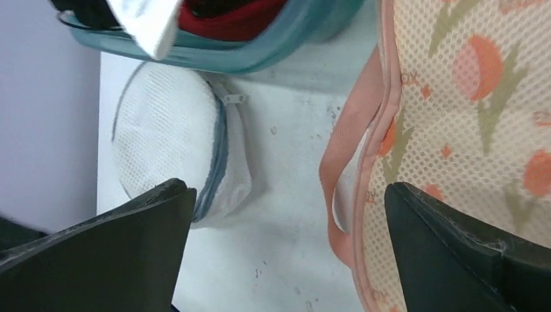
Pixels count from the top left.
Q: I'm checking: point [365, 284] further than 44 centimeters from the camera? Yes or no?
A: no
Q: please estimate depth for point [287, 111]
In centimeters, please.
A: around 30.3 centimeters
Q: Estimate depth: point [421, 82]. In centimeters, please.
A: around 18.6 centimeters
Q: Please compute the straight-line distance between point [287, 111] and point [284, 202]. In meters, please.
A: around 0.074 meters
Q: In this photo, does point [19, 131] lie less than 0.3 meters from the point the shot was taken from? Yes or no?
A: no
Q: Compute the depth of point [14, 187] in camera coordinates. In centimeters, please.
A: around 56.1 centimeters
